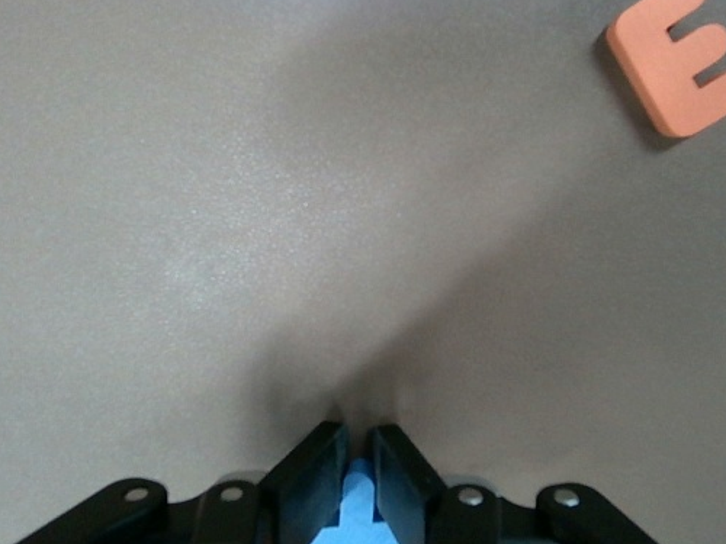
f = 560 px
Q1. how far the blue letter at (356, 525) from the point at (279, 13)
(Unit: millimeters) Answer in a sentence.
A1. The blue letter at (356, 525) and the point at (279, 13) sit about 126 millimeters from each other.

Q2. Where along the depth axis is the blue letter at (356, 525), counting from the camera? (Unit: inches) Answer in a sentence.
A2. The distance between the lens and the blue letter at (356, 525) is 5.6 inches.

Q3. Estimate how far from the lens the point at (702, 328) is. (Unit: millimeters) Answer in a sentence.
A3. The distance between the lens and the point at (702, 328) is 137 millimeters.

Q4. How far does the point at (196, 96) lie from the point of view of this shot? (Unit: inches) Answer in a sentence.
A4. The camera is separated from the point at (196, 96) by 5.5 inches.

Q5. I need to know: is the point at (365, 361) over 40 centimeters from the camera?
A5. no

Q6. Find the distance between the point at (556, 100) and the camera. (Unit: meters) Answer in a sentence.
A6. Relative to the camera, the point at (556, 100) sits at a depth of 0.129 meters.

